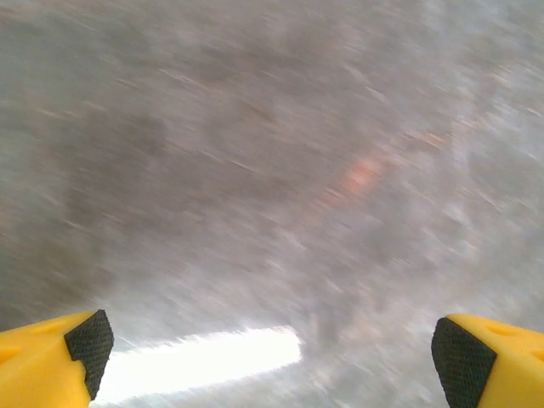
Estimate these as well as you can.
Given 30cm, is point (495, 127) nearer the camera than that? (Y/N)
Y
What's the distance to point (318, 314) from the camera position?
Looks like 14.3cm.
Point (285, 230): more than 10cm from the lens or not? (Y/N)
Y
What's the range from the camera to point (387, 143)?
Looks like 14.4cm.
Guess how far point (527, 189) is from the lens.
It's roughly 19.0cm from the lens.
